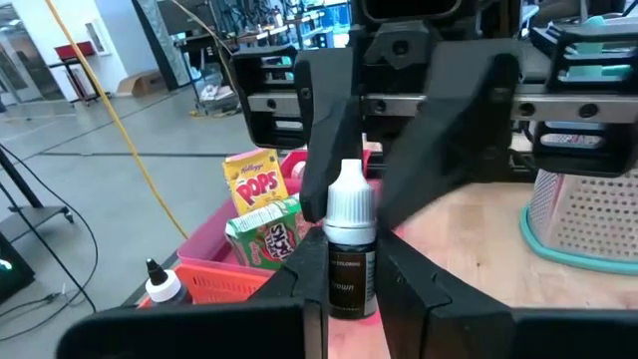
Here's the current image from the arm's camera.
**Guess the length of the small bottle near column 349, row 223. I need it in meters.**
0.047m.

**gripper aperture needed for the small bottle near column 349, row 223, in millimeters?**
14mm.

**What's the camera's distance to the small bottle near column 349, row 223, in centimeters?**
9.4cm.

